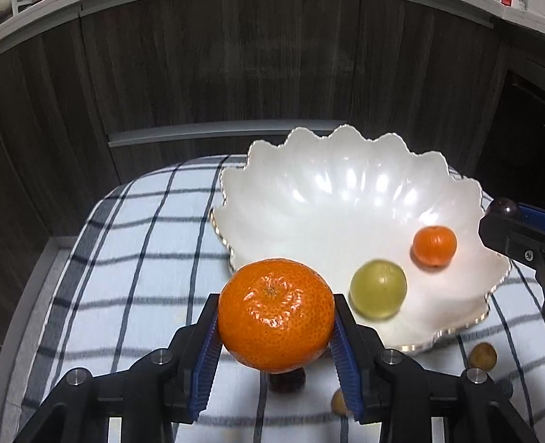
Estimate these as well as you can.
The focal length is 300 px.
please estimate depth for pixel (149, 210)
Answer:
The depth is 0.34 meters.
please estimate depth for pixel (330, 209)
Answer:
The depth is 0.34 meters.
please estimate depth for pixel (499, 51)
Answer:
The depth is 0.48 meters.
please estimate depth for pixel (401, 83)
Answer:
The depth is 0.57 meters.
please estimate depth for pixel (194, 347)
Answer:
The depth is 0.08 meters.
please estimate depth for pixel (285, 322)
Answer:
The depth is 0.09 meters.
